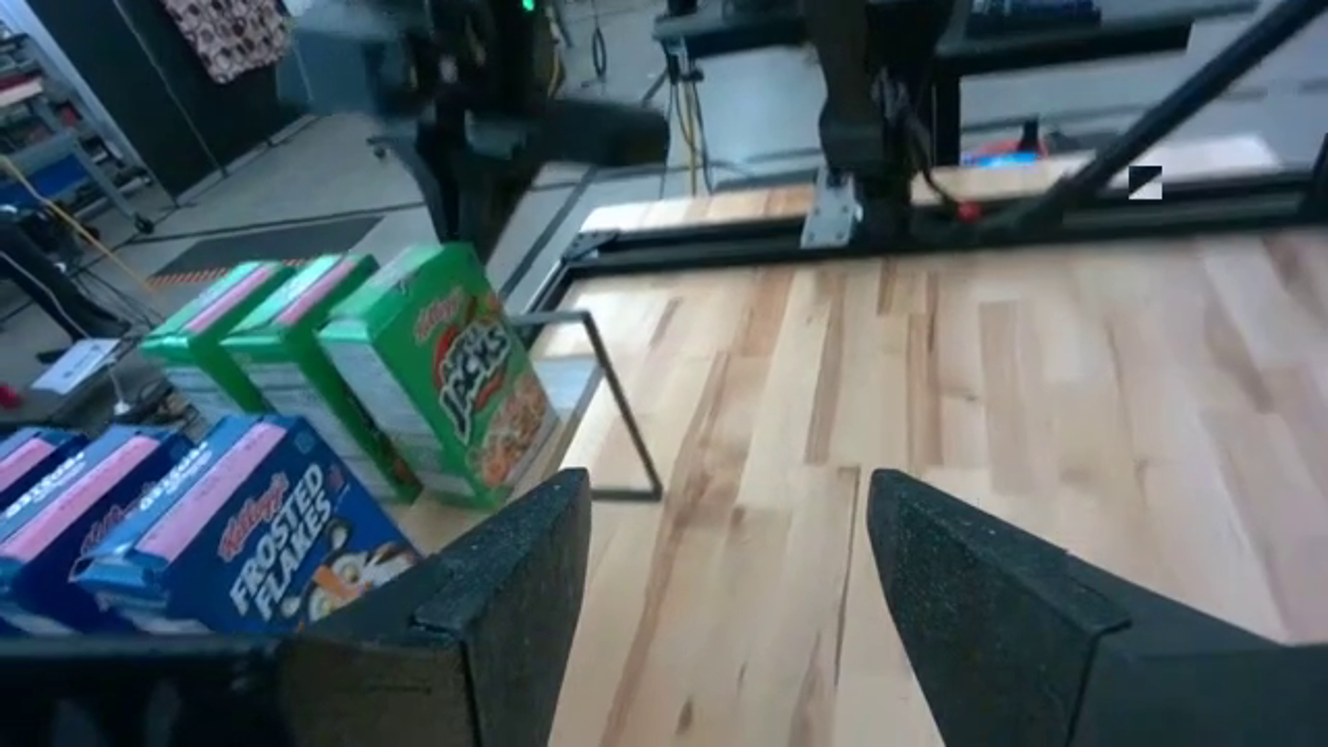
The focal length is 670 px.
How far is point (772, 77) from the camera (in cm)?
361.6
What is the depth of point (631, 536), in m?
0.504
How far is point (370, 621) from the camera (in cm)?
6.0
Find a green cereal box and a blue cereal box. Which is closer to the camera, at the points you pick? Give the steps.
Green cereal box: pixel (426, 351), depth ≈ 30.1 cm
Blue cereal box: pixel (260, 538), depth ≈ 22.6 cm
Depths: 22.6 < 30.1
Closer: blue cereal box
